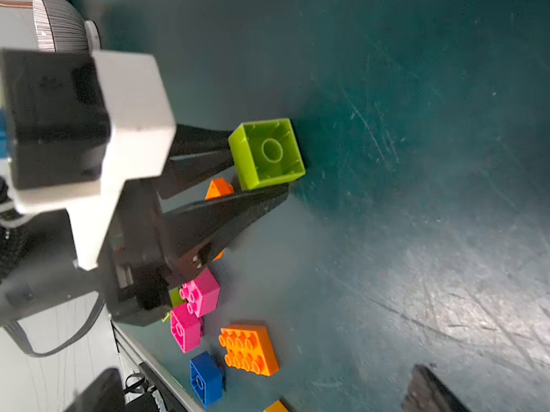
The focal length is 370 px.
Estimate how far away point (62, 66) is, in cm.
10.9
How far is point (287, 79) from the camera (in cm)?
20.9
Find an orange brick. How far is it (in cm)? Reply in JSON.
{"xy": [245, 339], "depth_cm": 28.8}
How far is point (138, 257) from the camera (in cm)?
17.1
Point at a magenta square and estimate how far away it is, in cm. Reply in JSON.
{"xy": [201, 295], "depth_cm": 32.5}
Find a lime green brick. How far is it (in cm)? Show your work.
Pixel: (264, 145)
Endpoints: (234, 161), (296, 144)
Apparent size = √((296 − 234)² + (161 − 144)²) = 64 px
Real size ≈ 3.6 cm
Depth = focal length × real size / apparent size = 370 × 3.6 / 64 = 20.8 cm
